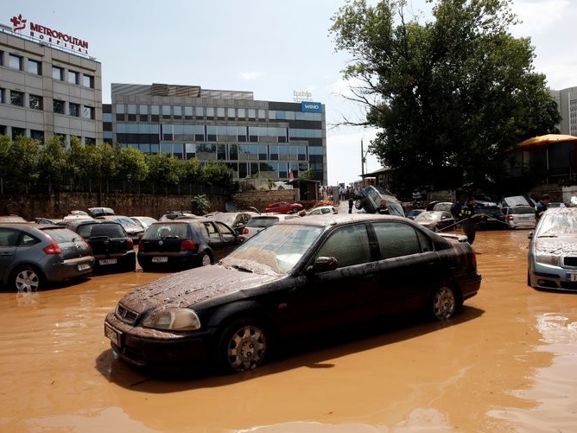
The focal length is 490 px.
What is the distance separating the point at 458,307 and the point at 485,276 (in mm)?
4498

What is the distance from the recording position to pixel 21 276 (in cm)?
981

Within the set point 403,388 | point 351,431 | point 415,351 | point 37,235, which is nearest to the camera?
point 351,431

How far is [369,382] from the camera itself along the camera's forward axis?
439cm

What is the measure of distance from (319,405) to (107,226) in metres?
10.3

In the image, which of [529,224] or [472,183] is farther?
[472,183]

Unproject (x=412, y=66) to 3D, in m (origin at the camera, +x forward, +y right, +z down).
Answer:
(36.19, 9.21, -11.10)

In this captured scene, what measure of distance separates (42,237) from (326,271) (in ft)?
23.4

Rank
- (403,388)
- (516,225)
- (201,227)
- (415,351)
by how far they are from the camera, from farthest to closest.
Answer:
(516,225) → (201,227) → (415,351) → (403,388)

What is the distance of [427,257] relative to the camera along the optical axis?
249 inches

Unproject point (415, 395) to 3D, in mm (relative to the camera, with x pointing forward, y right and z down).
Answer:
(4057, 1062, 1490)

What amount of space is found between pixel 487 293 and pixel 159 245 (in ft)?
25.1

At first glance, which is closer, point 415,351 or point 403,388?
point 403,388

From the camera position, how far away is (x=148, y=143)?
76502 mm

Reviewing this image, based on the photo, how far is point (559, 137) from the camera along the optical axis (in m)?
36.3

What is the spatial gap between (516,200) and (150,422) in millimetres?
27779

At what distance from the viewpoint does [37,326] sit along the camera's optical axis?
22.6ft

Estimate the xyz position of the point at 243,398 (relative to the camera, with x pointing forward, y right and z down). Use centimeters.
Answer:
(408, -38, 151)

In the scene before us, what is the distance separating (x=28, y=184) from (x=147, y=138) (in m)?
42.9

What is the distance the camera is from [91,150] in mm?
40413

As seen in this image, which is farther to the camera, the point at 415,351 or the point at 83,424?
the point at 415,351

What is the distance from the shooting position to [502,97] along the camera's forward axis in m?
36.5

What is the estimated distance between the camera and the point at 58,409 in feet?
13.0
